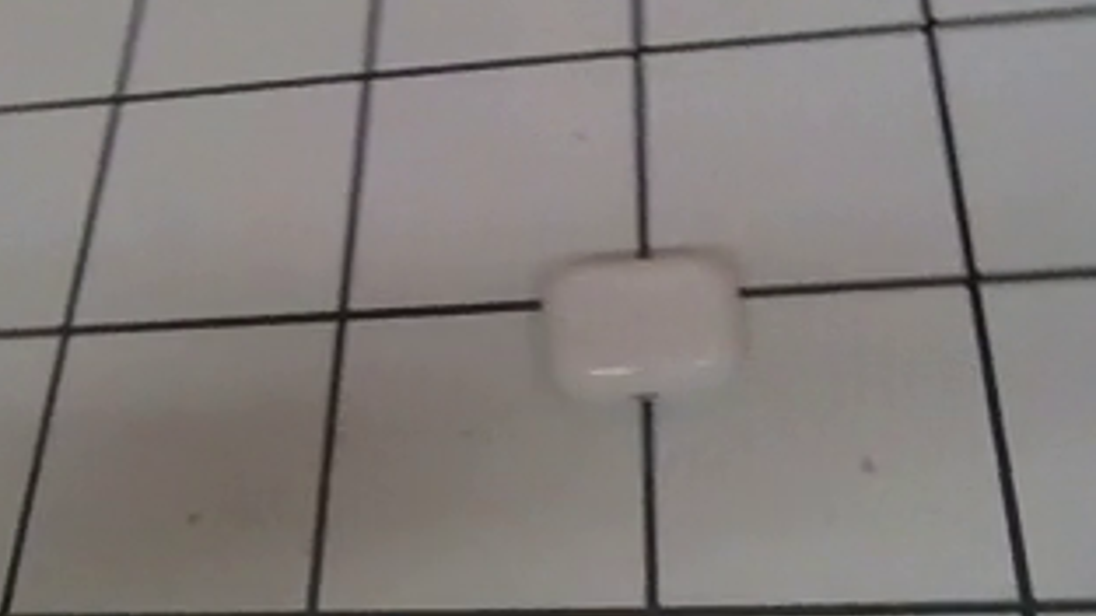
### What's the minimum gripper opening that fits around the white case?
0.061 m

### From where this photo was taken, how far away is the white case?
Close to 0.418 m.

